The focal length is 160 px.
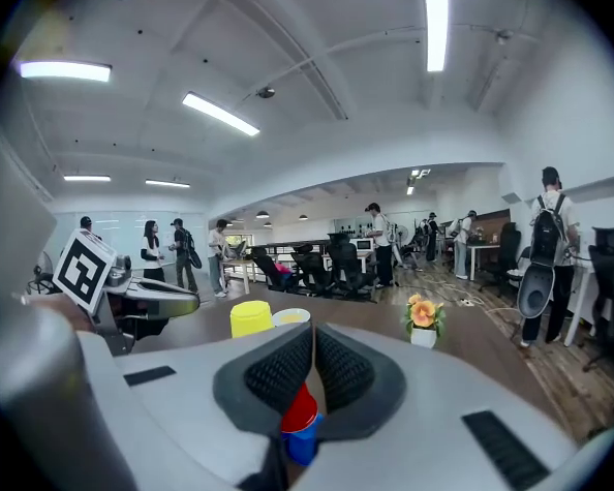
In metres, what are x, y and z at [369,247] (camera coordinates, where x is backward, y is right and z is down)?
(-2.650, 1.113, 0.035)

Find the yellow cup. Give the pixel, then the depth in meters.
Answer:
(251, 318), 0.162 meters

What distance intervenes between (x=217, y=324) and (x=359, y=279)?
5.672ft

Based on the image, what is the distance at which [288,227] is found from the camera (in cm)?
539.5

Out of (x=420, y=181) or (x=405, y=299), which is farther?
(x=420, y=181)

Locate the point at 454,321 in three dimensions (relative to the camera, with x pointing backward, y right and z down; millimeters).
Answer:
(-365, 492, 258)

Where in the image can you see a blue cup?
(302, 441)

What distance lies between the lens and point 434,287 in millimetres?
2314

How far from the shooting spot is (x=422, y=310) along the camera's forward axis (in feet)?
0.990

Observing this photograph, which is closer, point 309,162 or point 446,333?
point 446,333

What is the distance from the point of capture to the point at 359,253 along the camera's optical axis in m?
2.607

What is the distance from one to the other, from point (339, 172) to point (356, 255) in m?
1.687

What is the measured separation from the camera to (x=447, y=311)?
435mm

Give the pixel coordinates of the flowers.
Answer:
(423, 320)

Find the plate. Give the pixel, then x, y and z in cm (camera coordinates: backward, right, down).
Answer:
[290, 315], at (-60.9, -6.8, 28.9)

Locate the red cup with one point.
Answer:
(299, 408)

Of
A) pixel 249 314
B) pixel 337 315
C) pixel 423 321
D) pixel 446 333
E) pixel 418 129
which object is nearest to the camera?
pixel 249 314

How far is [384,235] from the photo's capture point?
2.597 meters

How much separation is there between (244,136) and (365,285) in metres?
3.901

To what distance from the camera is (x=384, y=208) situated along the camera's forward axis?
194.91 inches

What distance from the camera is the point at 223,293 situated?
343.6 cm

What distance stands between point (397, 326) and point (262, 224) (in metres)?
5.598
